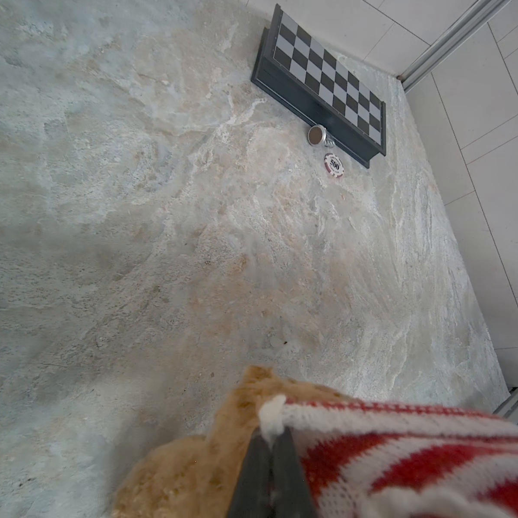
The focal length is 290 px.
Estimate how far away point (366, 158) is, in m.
0.517
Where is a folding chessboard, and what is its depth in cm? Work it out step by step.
Location: (297, 71)
Endpoints: (261, 39), (385, 153)
Size in the image = sqrt((385 - 261)**2 + (153 - 39)**2) = 168 px
Actual size ~ 25.4 cm
Distance = focal length * actual size / size in the image = 290 * 25.4 / 168 = 43.8 cm
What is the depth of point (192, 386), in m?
0.271
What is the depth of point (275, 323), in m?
0.337
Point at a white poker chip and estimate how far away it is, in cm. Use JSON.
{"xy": [334, 166], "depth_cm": 47.2}
